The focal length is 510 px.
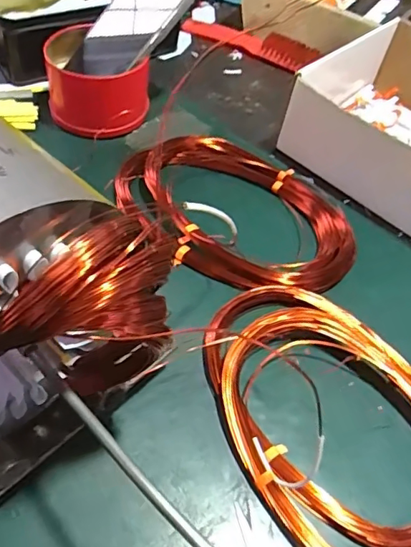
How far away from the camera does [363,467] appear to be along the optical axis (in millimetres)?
339

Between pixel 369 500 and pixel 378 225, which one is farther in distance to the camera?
pixel 378 225

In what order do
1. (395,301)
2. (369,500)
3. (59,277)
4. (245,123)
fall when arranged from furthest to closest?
1. (245,123)
2. (395,301)
3. (369,500)
4. (59,277)

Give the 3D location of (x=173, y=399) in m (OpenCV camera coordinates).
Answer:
(-0.023, 0.090, 0.356)

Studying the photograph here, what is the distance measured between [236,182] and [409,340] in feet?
0.696

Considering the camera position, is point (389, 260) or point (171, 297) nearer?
point (171, 297)

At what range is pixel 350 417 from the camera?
1.157 ft

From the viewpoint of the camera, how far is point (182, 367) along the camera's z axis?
37.3 cm

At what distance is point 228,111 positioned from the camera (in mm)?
597

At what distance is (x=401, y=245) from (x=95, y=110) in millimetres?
320

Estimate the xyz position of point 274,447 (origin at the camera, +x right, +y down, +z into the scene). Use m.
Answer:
(0.045, 0.117, 0.339)

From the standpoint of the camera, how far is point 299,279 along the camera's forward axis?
1.396 feet

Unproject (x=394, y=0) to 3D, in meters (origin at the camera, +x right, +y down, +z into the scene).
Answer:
(0.231, -0.338, 0.703)

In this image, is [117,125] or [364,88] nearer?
[117,125]

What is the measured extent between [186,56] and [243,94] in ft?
0.350

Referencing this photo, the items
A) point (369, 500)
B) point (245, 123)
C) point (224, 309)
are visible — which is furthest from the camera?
point (245, 123)

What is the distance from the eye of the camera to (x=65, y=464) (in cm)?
31.4

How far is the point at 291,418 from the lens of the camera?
362 mm

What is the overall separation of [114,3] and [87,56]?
81mm

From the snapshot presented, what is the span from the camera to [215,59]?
65.5 cm

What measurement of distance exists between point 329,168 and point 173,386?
0.939 ft

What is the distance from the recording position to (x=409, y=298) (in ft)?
1.460

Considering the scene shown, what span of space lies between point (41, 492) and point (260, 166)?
1.155 ft
